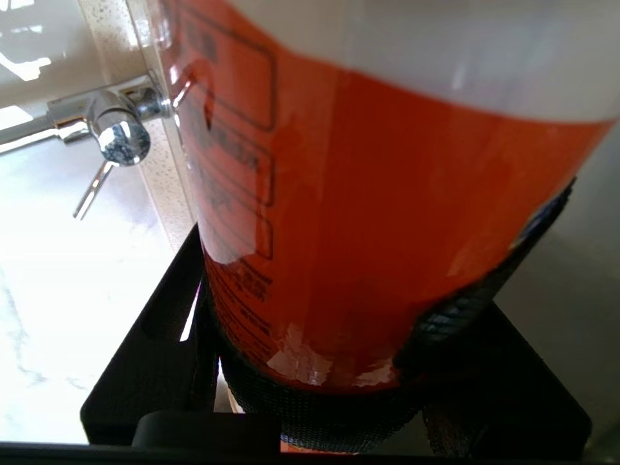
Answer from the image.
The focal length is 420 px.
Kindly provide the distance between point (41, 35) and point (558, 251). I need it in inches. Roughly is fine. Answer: ~19 inches
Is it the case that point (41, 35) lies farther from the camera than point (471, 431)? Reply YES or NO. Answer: YES
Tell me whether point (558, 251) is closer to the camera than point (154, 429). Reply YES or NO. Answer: NO
